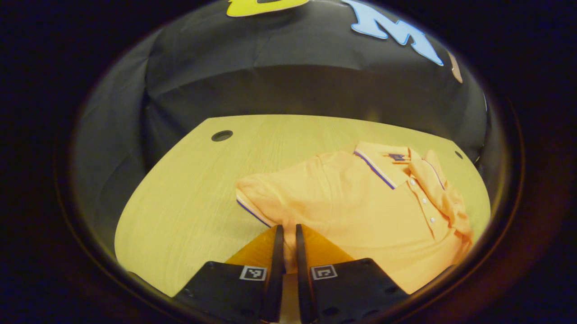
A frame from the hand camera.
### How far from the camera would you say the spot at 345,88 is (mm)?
roughly 369 millimetres

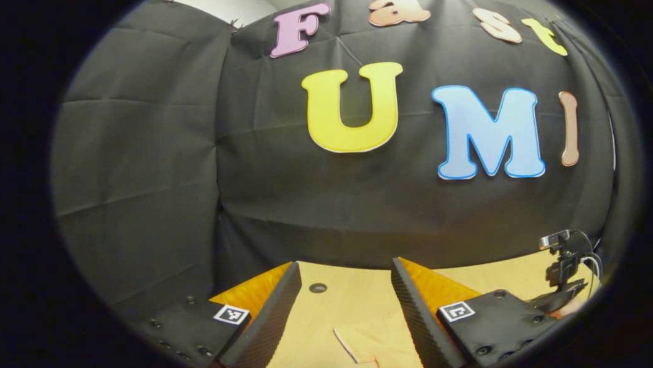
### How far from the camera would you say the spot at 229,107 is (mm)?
roughly 748 millimetres

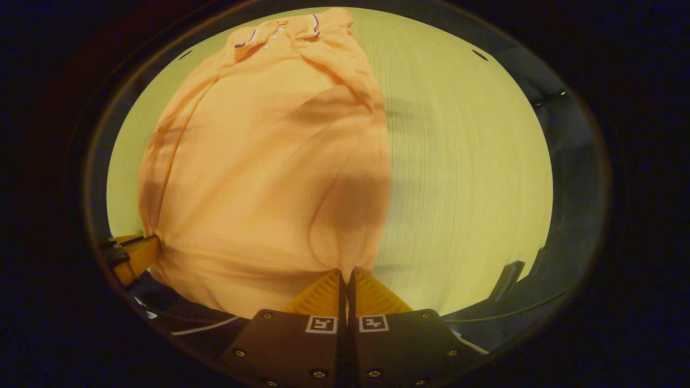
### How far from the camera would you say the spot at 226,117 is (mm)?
roughly 109 millimetres

